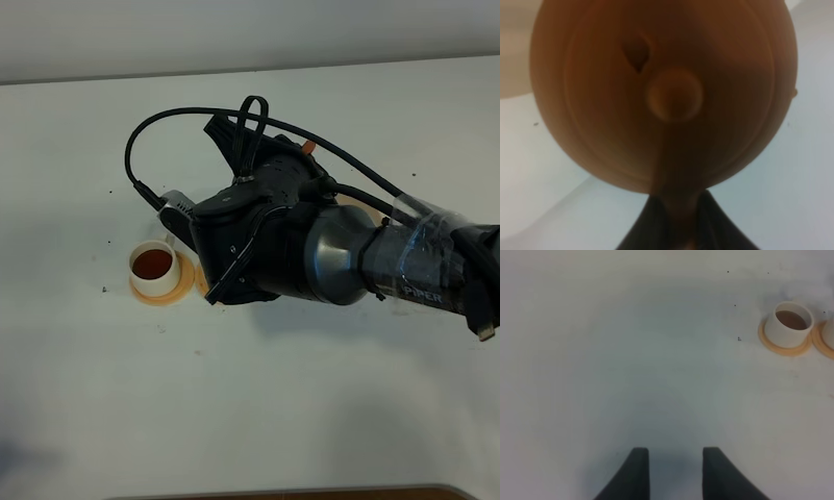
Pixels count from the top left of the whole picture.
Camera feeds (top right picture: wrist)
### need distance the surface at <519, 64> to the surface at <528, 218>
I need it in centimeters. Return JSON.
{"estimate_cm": 32.2}

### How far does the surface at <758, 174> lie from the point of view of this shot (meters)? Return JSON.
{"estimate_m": 0.451}

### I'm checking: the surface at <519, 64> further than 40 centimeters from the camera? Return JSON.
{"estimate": false}

